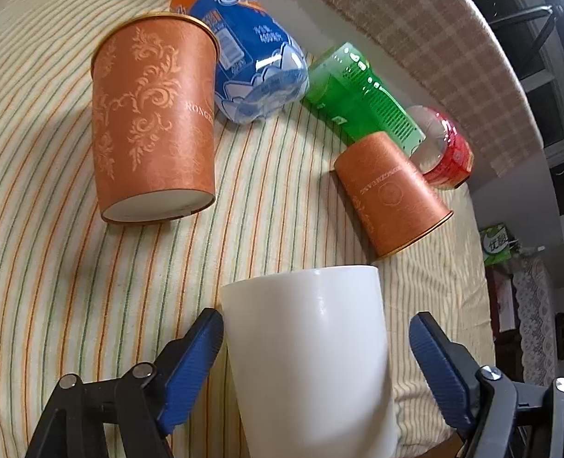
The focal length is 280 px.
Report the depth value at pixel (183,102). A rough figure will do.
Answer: About 101 mm from the camera.
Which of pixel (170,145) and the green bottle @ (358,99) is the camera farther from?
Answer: The green bottle @ (358,99).
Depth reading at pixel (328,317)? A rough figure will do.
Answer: Around 94 mm.
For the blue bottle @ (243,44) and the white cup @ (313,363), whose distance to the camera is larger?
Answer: The blue bottle is further away.
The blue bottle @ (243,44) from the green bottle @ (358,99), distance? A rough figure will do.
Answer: Approximately 114 mm.
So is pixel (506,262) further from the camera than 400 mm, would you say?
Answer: yes
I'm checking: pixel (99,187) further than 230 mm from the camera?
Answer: no
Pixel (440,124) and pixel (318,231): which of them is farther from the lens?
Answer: Looks like pixel (440,124).
